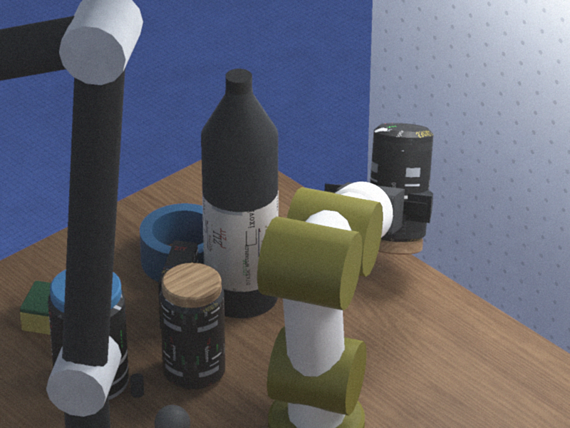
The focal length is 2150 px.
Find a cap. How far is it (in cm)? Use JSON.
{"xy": [137, 385], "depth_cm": 242.2}
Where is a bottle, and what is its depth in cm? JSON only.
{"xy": [239, 192], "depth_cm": 244.2}
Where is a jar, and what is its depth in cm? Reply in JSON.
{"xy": [192, 326], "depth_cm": 238.3}
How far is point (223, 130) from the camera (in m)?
2.413
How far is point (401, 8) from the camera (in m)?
2.898
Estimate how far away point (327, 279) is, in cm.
215.7
